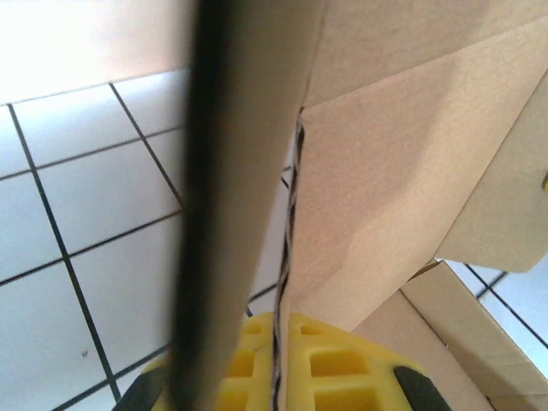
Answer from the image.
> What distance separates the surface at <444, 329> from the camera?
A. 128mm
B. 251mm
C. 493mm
B
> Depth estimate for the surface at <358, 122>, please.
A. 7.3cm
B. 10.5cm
A
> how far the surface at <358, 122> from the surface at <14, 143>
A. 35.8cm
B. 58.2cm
A
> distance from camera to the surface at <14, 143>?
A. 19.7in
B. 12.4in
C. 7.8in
B
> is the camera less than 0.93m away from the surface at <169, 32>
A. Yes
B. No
A
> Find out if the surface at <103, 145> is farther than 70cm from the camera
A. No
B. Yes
A
